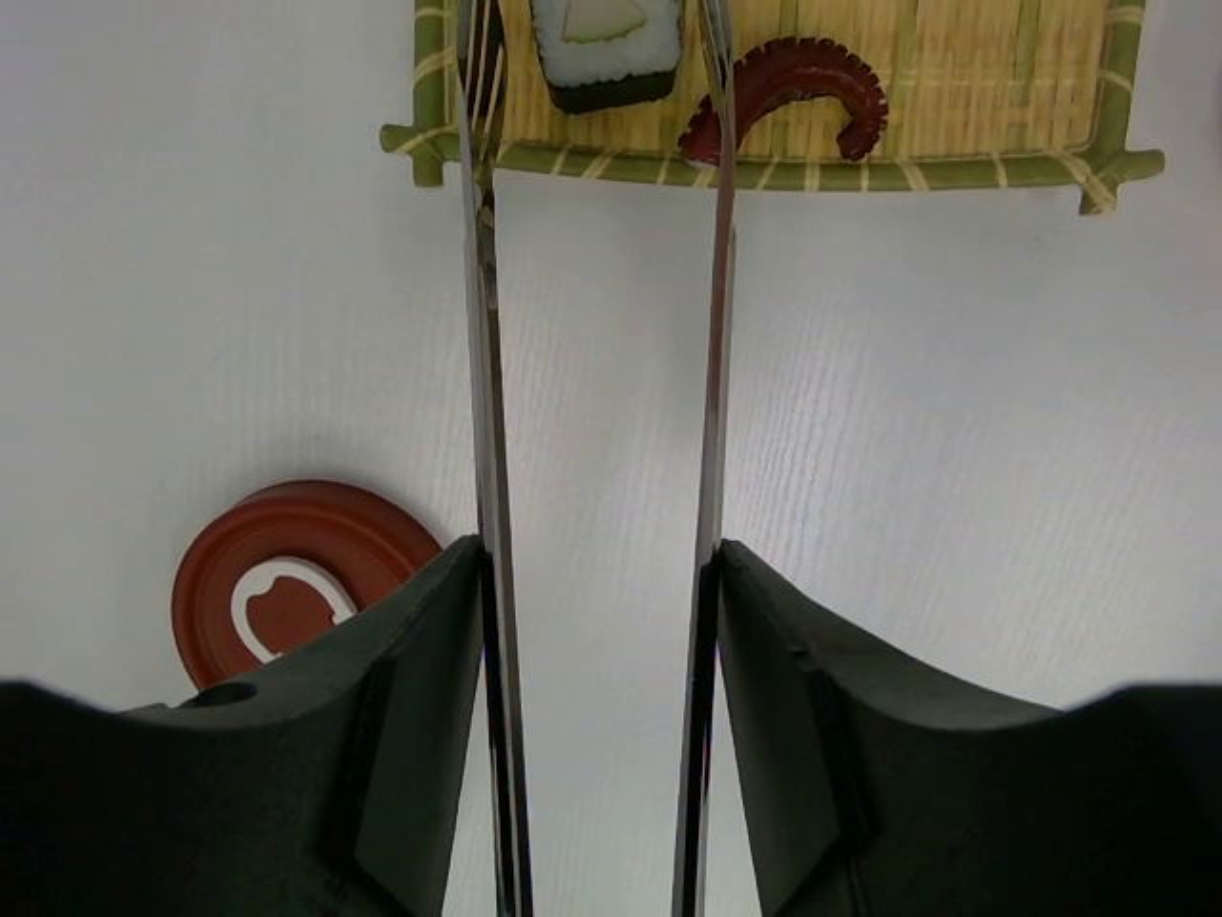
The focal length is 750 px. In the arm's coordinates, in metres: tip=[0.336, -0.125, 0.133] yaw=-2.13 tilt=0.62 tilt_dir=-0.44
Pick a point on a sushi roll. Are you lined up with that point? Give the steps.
Sushi roll: pixel (608, 52)
Where the gripper would land, going straight down: (636, 438)
Error right in the picture ≈ -0.009 m
Error up in the picture ≈ 0.117 m
Picture right, in the arm's axes = (cos(yaw), sin(yaw)) = (cos(-2.13), sin(-2.13)) = (-0.531, -0.848)
Picture up, in the arm's axes = (-sin(yaw), cos(yaw)) = (0.848, -0.531)
Move = error right × picture right + error up × picture up = -0.009 × (-0.531, -0.848) + 0.117 × (0.848, -0.531) = (0.104, -0.054) m
Goal = tip + move = (0.336, -0.125) + (0.104, -0.054) = (0.440, -0.179) m
Length of the move = √(0.104² + (-0.054)²) = 0.117 m
Lined up (within 0.02 m)? 0.117 ≥ 0.02, so no
